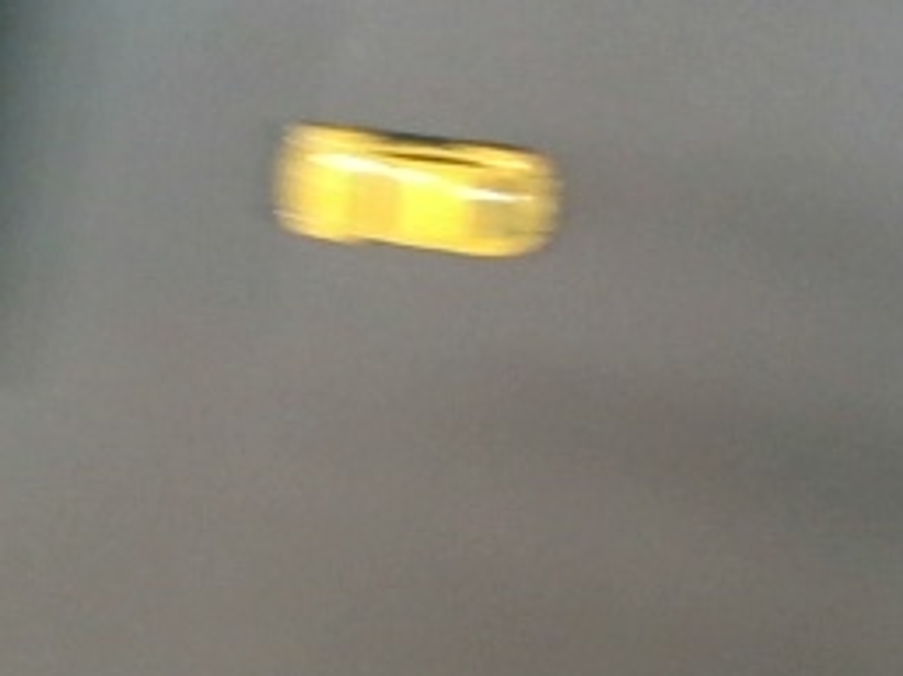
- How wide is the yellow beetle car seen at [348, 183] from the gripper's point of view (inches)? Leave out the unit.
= 1.9
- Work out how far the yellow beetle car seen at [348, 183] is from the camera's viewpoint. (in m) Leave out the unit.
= 0.586
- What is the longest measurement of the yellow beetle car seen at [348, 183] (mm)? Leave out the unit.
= 124
